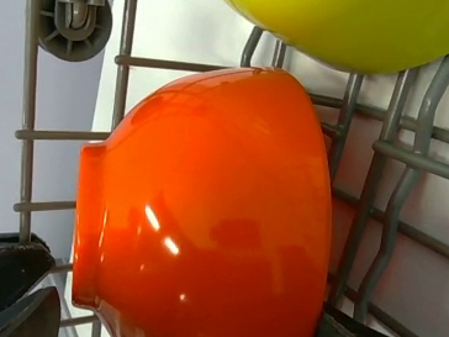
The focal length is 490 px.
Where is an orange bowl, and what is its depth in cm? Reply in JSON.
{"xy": [202, 230], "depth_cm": 10.6}
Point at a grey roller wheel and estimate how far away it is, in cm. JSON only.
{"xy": [75, 8], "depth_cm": 16.0}
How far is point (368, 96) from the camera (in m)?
0.15
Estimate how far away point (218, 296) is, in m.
0.11
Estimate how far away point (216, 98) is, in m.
0.12
